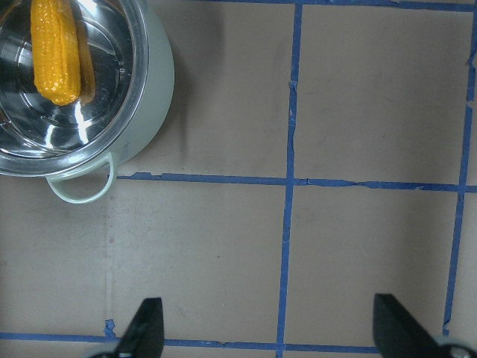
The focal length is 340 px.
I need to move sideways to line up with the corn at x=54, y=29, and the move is 0.214 m to the left.
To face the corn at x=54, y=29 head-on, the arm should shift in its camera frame up.
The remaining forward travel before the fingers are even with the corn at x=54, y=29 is 0.230 m.
